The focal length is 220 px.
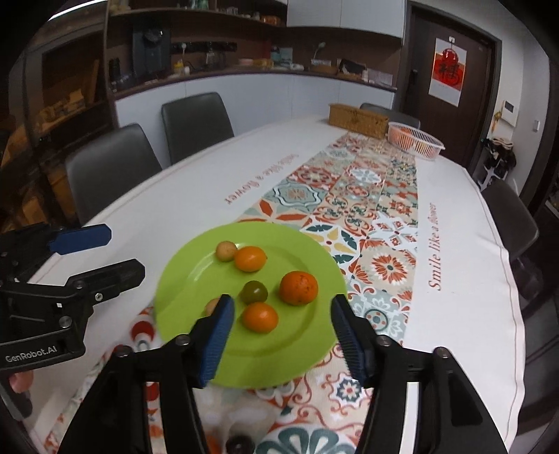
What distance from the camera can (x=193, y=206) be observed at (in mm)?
369

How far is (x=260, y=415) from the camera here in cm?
15.0

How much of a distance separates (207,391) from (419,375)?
0.187 metres

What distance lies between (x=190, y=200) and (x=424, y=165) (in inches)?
29.89

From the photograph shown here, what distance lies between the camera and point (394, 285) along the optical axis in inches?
10.34

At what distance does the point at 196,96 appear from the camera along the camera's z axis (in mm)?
848

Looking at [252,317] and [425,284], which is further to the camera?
[425,284]

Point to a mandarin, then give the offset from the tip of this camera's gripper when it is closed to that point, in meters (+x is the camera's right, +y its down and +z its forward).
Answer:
[298, 288], offset (0.014, 0.012, 0.084)

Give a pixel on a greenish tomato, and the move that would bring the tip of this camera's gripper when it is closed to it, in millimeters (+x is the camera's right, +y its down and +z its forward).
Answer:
(254, 292), offset (-30, 17, 90)

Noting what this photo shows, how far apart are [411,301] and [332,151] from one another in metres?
0.496

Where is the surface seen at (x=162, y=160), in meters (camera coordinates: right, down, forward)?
(-0.592, -0.394, 0.891)

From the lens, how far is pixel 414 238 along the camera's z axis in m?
0.333

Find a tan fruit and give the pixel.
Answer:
[212, 306]

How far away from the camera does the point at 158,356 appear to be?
0.067 meters

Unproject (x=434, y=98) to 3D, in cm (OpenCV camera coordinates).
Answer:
(145.7, -136.7, 133.7)

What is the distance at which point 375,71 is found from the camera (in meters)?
1.343

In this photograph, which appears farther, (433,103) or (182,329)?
(433,103)

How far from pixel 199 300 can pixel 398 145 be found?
849 mm

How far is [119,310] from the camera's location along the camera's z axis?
0.691ft
